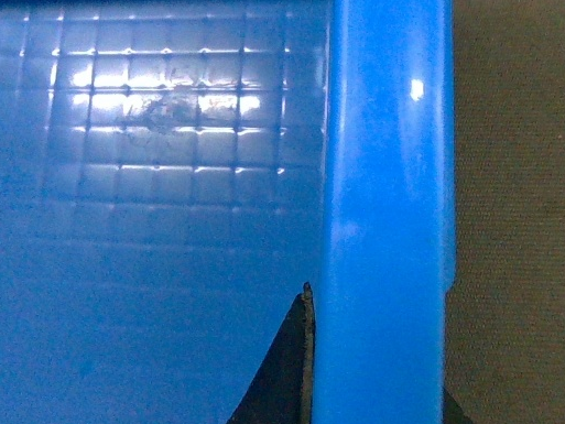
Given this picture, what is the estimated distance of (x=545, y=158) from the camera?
0.241 m

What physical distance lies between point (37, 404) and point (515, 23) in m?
0.344

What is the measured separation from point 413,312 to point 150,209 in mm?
191

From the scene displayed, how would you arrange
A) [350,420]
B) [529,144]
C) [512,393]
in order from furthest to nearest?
[529,144]
[512,393]
[350,420]

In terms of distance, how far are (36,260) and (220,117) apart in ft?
0.407

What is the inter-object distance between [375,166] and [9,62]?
0.861 feet

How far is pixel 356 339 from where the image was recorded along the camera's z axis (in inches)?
2.46

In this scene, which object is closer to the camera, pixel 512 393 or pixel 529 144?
pixel 512 393

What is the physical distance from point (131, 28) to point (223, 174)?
9.9 centimetres

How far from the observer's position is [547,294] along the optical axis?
22.5 centimetres

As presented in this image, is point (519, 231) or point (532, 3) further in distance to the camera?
point (532, 3)

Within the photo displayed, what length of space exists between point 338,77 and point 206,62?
0.186 metres

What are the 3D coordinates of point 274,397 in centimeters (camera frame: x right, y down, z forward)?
(-0.1, 2.7, 6.6)

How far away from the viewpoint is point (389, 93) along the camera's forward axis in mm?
64

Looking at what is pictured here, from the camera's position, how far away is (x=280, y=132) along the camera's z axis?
0.225m

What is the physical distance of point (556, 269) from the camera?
0.744ft

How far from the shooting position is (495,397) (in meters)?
0.217

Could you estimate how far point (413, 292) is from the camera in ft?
0.201

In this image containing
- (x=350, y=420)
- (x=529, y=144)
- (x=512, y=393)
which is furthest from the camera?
(x=529, y=144)

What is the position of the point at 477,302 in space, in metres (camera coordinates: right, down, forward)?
(0.101, 0.047, 0.228)

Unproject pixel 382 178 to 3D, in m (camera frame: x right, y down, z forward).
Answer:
(0.014, -0.005, 0.062)

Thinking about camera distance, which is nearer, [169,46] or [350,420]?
[350,420]

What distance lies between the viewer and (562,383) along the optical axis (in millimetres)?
215
